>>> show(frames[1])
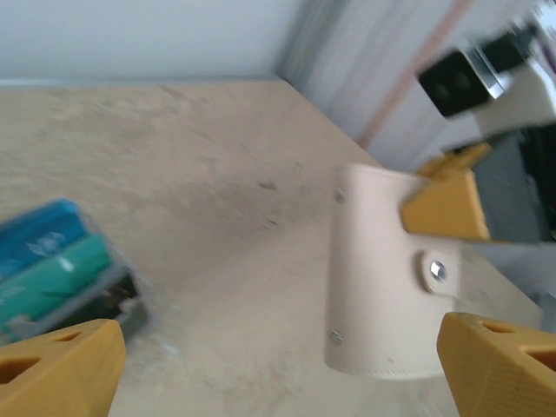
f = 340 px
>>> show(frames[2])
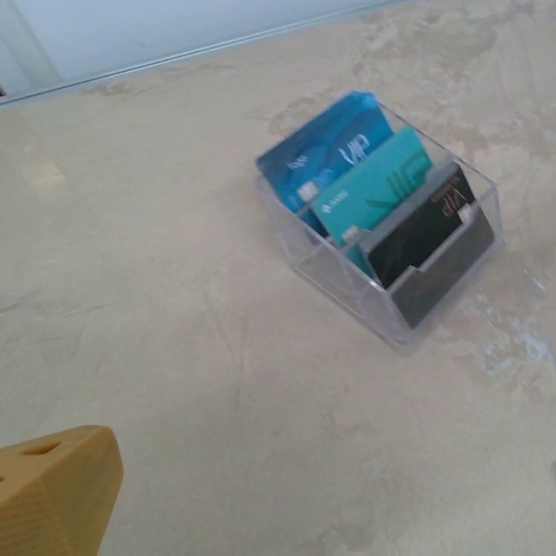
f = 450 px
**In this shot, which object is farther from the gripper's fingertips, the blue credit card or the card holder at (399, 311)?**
blue credit card

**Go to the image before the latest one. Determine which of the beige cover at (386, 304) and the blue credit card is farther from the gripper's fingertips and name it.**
blue credit card

